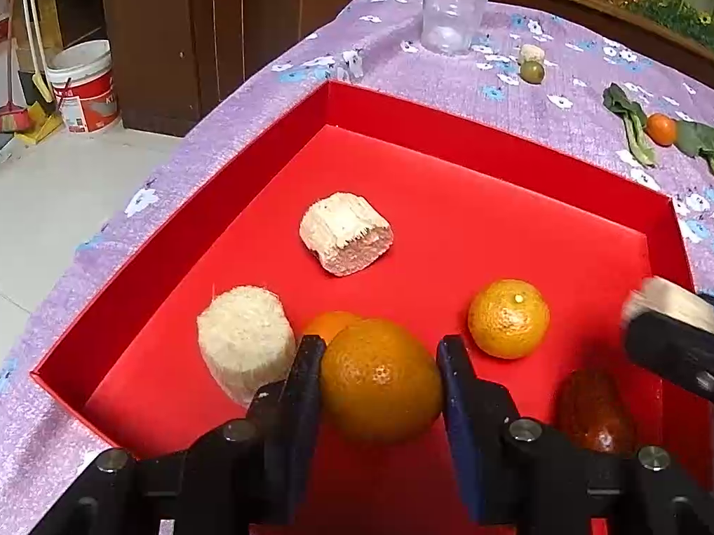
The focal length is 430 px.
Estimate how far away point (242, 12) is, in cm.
124.4
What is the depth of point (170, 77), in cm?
131.5
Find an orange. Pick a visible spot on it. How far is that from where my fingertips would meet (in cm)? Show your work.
Where the fingertips would meet: at (381, 347), depth ≈ 13.1 cm
Orange: at (381, 383), depth ≈ 9.8 cm
Ahead = object depth − fingertip depth = 9.8 − 13.1 = -3.3 cm
Right of the fingertips ≈ 0.0 cm
Down from the fingertips ≈ 0.1 cm
Distance = √(ahead² + right² + down²) = √((-3.3)² + 0.0² + 0.1²) = 3.3 cm
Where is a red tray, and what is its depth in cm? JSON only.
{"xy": [479, 203], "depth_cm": 24.2}
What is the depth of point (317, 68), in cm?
30.5
